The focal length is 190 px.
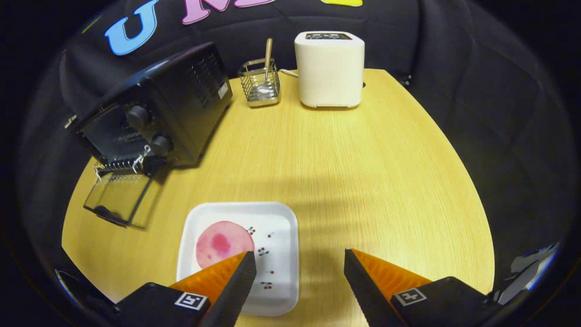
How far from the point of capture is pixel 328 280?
17.0 cm

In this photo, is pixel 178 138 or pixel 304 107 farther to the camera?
pixel 304 107

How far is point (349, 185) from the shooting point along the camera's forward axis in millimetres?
247

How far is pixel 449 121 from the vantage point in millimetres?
582

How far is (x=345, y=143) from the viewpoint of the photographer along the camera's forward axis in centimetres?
29.8

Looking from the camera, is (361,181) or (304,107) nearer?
(361,181)

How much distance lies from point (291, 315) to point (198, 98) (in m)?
0.399

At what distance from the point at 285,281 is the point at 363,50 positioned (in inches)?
15.94

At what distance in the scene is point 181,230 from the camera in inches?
9.35

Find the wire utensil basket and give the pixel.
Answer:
[260, 83]

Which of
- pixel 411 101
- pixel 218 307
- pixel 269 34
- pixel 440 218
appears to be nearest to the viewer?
pixel 218 307

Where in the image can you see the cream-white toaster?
(329, 69)

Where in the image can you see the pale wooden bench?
(365,192)

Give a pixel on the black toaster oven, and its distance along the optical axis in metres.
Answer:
[155,113], 0.210 metres

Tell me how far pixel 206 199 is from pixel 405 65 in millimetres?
927

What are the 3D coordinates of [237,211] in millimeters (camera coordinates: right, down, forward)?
(-72, 73, 243)

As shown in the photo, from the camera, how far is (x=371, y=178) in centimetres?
24.8

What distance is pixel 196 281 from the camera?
0.085 metres

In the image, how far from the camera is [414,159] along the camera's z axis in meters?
0.256

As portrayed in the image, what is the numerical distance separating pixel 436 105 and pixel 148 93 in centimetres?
93.8

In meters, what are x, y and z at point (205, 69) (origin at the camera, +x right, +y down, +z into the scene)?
(-0.169, -0.216, 0.309)
